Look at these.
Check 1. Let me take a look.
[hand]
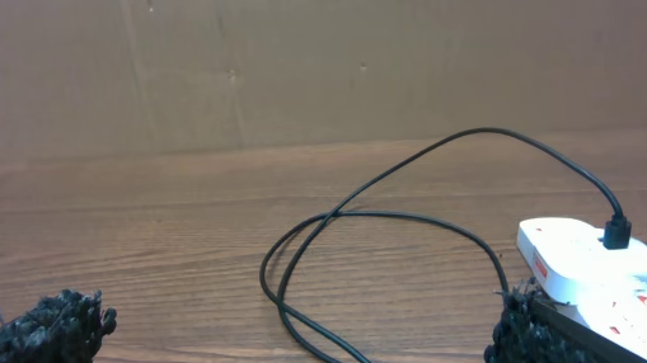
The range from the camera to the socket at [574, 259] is 12 inches.
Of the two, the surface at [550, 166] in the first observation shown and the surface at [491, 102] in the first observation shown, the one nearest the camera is the surface at [550, 166] in the first observation shown.
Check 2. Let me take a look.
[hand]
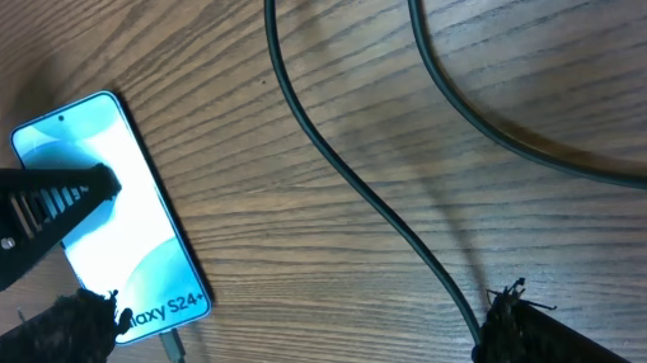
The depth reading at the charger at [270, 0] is 7 inches.
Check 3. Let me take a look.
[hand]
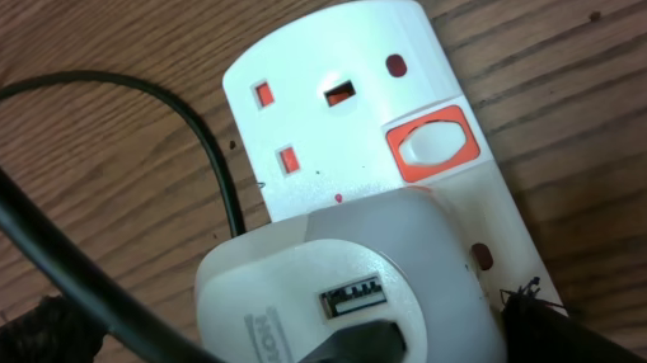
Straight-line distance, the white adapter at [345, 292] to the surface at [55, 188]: 7 inches.
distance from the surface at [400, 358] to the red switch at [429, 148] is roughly 2 inches
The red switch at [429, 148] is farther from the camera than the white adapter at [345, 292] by 1 inch.
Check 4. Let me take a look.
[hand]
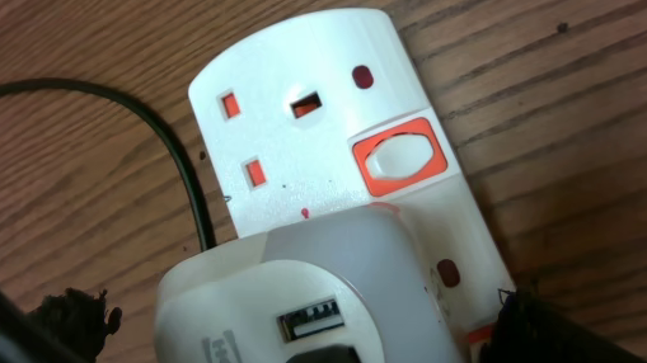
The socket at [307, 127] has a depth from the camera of 4 inches.
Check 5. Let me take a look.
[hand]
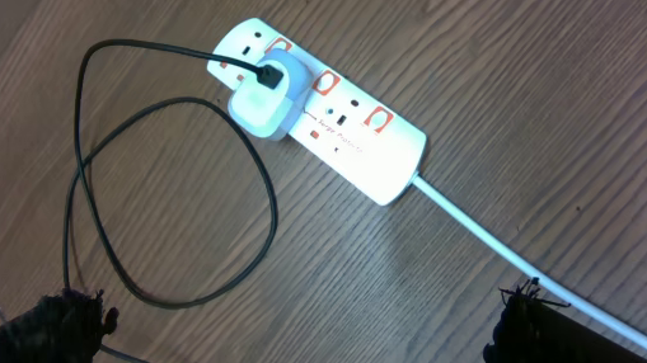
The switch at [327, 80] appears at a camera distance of 13 inches.
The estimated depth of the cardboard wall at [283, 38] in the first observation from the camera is 22 inches.
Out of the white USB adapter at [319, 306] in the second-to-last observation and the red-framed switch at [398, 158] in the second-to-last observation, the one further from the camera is the red-framed switch.
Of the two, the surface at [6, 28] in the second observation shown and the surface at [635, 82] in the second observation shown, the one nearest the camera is the surface at [635, 82] in the second observation shown.
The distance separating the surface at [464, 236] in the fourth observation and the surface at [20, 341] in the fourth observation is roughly 4 inches.
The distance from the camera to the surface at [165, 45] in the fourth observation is 6 inches.
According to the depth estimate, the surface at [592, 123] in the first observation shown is 24 inches from the camera.
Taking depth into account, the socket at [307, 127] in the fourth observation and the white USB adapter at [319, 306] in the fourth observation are 2 inches apart.
